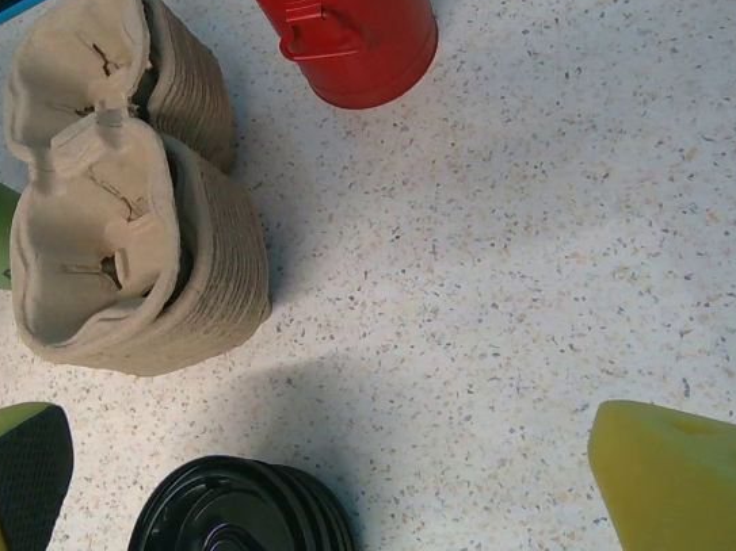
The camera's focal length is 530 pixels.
Input: Suppose the picture is drawn on a screen starting at its bottom row. Which shows up first, the lids at (x=241, y=511) or the carriers at (x=113, y=240)?
Output: the lids
Input: Suppose the frame gets spun around a half turn. Would the carriers at (x=113, y=240) then be to the left or right of the lids at (x=241, y=511)?
Output: right
Input: With left and right reversed by mistake, which of the lids at (x=241, y=511) or the carriers at (x=113, y=240) would be picked as 'the one on the left'?
Output: the lids
